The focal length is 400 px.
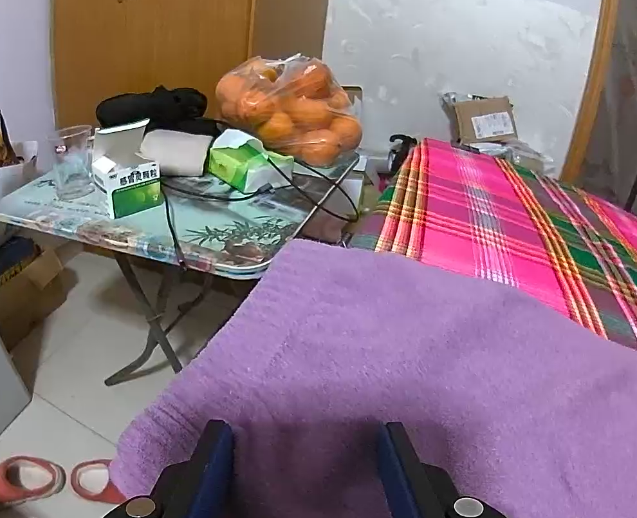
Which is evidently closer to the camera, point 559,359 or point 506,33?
point 559,359

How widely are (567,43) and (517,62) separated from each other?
0.213m

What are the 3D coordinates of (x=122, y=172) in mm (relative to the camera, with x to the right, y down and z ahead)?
(-278, -134, 515)

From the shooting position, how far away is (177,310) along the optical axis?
1.167 m

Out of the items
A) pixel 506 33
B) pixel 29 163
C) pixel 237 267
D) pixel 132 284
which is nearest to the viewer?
pixel 237 267

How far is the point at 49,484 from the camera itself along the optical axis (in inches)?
25.27

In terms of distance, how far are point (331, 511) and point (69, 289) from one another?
1488 millimetres

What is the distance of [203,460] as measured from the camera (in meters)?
0.088

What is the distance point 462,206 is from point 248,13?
0.815 meters

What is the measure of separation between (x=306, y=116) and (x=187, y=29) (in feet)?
1.631

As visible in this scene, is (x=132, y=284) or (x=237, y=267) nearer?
(x=237, y=267)

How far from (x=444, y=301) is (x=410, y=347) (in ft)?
0.108

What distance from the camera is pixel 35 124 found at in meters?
1.115

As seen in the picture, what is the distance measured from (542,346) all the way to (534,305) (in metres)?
0.028

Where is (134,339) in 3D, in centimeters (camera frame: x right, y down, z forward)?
(-56.1, 22.8, 109.9)

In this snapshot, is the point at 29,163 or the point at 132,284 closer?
the point at 132,284

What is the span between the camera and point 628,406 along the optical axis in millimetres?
137

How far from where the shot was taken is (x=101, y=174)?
0.511m

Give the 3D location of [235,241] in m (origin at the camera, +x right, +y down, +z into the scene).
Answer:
(-0.107, -0.024, 0.508)

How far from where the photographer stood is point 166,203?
58.3cm

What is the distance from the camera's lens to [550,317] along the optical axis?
6.84 inches

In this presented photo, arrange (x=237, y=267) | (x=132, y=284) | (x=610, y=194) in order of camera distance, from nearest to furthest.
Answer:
(x=237, y=267) → (x=132, y=284) → (x=610, y=194)

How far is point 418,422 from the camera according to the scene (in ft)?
0.408
